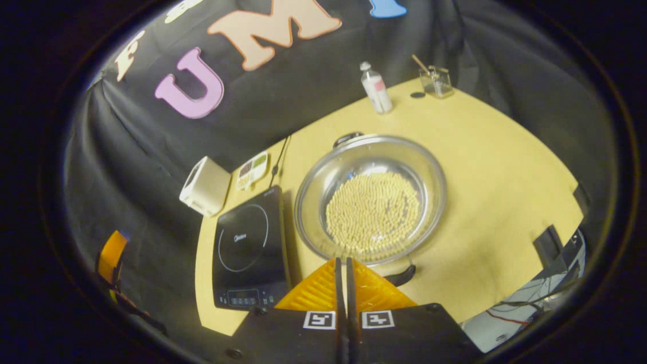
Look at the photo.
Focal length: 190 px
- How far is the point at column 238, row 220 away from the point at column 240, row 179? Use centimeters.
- 29.6 cm
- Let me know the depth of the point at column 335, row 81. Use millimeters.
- 597 mm
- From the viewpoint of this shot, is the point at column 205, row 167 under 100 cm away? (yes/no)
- yes
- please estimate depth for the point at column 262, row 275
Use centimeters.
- 32.3 cm
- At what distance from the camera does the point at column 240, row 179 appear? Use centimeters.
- 71.9 cm
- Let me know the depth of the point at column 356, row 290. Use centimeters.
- 9.3 cm
